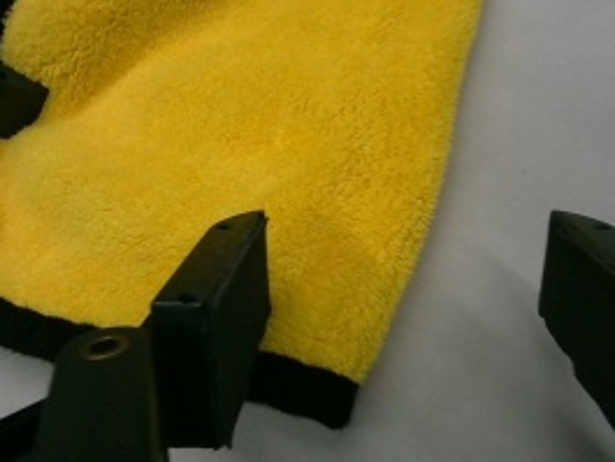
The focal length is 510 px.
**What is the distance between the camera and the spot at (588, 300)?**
The camera is 7.6 cm from the spot at (588, 300).

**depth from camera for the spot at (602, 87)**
About 13.8 cm from the camera.

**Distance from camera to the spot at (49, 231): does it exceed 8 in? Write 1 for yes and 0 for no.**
0

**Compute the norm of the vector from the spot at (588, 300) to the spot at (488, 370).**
Around 3.9 cm, point to point.

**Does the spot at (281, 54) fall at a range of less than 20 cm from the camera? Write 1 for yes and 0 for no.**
1

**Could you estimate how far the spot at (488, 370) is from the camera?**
10.9 cm, roughly.

